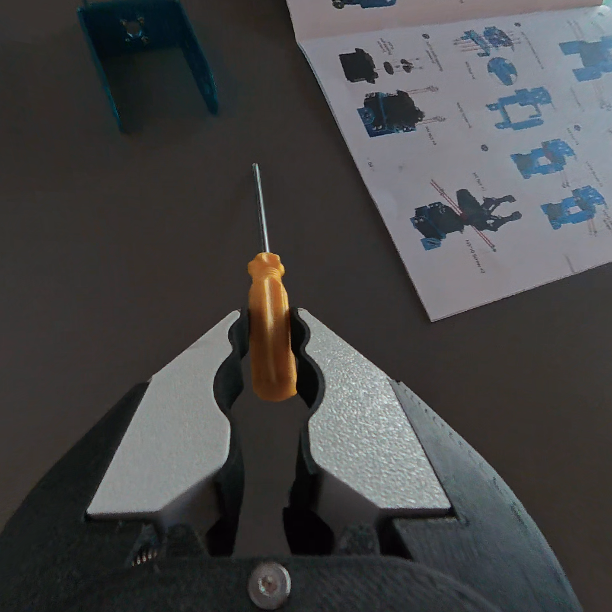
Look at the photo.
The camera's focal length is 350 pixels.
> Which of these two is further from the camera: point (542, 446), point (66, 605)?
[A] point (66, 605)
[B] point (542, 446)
B
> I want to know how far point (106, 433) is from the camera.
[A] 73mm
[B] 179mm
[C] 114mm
A
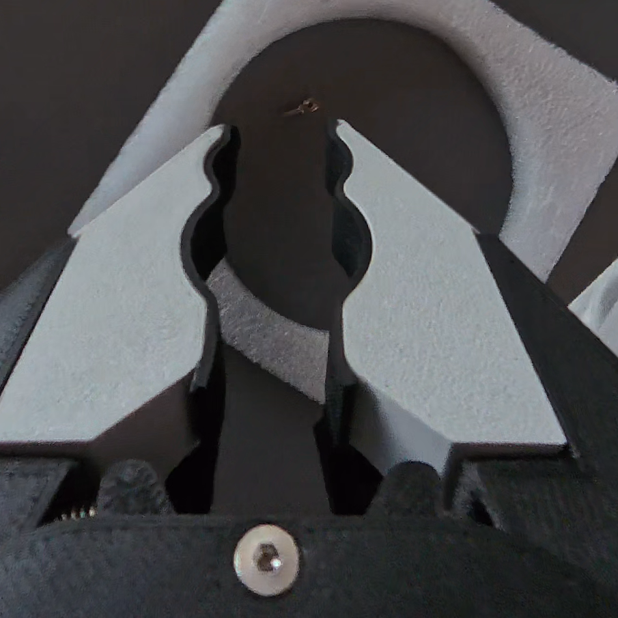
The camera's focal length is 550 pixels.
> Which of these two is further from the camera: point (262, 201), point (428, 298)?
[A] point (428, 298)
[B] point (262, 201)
B
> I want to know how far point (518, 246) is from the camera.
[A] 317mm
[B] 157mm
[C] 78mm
B
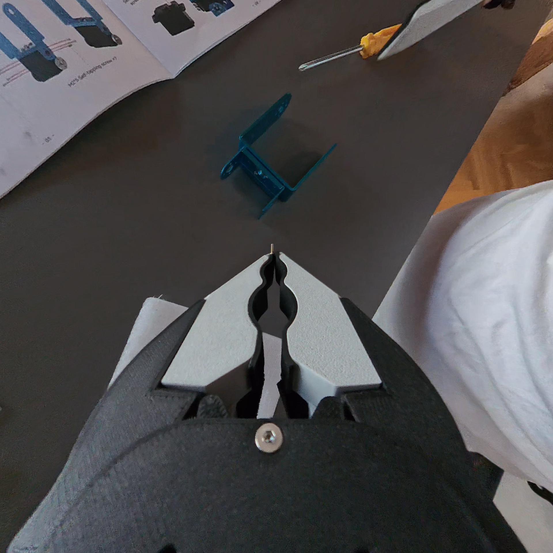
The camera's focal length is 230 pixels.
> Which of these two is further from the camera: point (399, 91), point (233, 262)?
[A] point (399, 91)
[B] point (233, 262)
A
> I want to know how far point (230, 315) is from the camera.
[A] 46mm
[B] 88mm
B
